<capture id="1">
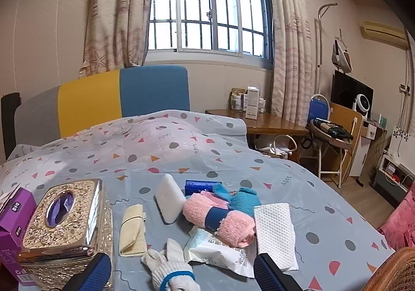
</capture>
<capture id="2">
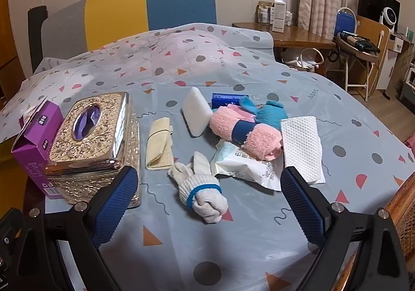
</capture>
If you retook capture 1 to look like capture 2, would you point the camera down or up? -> down
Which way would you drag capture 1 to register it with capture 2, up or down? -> up
